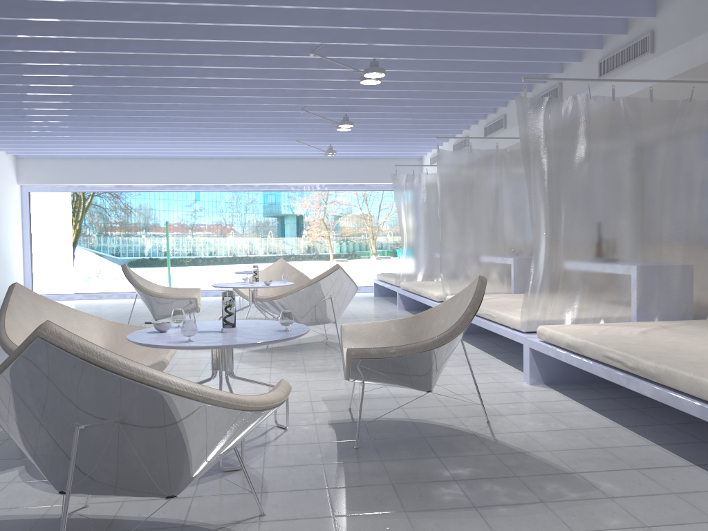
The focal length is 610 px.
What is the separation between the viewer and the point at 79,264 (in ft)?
40.2

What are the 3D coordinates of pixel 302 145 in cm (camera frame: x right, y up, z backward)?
(-80, 187, -954)

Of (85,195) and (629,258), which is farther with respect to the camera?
(85,195)

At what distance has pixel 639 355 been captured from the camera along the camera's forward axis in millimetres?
2800

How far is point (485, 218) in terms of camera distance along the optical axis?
6.22 metres

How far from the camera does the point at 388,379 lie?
282 centimetres

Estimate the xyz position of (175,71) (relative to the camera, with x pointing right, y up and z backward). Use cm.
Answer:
(-161, 175, -554)

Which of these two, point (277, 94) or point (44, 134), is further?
point (44, 134)

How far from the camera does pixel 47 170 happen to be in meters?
10.4

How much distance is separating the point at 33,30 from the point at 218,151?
18.5ft

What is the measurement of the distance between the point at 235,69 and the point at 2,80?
2.19 meters

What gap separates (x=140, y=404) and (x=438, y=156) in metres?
4.99

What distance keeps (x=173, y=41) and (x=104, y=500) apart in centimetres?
374

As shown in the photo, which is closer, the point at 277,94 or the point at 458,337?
the point at 458,337

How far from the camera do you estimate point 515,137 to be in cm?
621

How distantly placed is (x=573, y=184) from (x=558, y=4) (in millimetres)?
1240

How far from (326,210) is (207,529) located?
36.0 ft

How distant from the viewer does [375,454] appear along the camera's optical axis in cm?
270

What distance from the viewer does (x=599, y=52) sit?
4.97 meters

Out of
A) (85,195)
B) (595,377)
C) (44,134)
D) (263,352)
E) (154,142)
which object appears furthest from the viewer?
(85,195)

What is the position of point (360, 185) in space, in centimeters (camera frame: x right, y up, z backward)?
(12, 146, -1122)

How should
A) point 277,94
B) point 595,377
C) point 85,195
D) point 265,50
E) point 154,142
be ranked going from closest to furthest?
1. point 595,377
2. point 265,50
3. point 277,94
4. point 154,142
5. point 85,195

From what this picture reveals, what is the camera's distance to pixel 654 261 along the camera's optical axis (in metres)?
4.12
